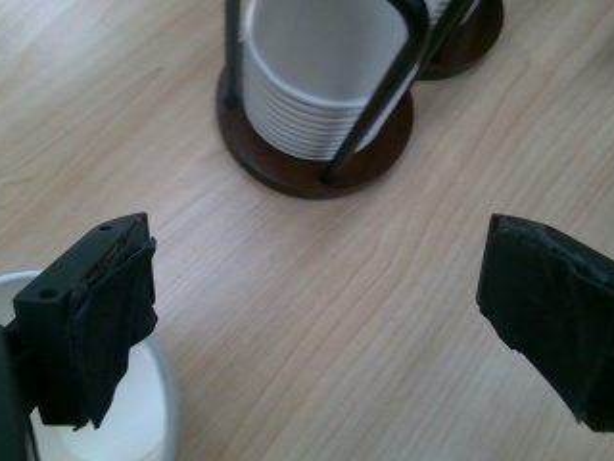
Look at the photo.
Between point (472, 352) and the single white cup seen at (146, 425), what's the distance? Roughly 153mm.
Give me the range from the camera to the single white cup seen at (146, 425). Roughly 164mm.
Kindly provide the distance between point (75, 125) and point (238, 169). Roughly 90mm.
